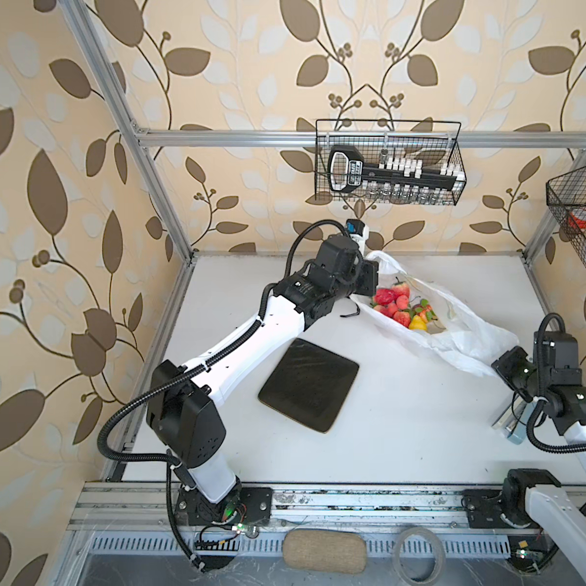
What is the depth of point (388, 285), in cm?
109.2
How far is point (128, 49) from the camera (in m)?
0.803
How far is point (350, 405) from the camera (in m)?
0.909
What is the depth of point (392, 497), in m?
0.774
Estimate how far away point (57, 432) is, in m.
0.712
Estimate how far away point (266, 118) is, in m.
0.920
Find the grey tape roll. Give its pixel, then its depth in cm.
(439, 550), 70.3 cm
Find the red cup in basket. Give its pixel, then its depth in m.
(579, 218), 0.892 m
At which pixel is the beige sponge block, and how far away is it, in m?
(323, 550), 0.674 m
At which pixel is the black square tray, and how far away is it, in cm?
(310, 385), 92.8 cm
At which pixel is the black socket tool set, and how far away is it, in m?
(348, 173), 0.862 m
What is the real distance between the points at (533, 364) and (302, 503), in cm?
54.2
